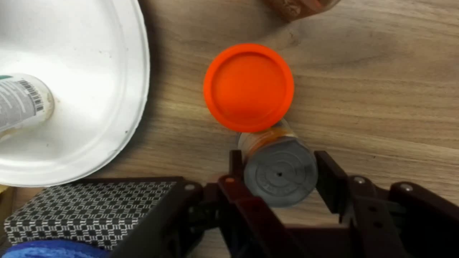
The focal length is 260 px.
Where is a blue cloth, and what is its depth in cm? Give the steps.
Pixel: (27, 247)
Endpoints: (9, 248), (98, 248)
Size in pixels = 98 − 9 = 89 px
True size ≈ 5.6 cm
Distance from the camera = focal length × true size ÷ size in pixels = 260 × 5.6 ÷ 89 = 16.4 cm
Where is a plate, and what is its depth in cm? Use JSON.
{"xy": [74, 43], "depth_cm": 19.2}
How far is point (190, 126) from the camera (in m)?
0.214
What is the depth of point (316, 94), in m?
0.203
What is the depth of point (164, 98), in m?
0.207
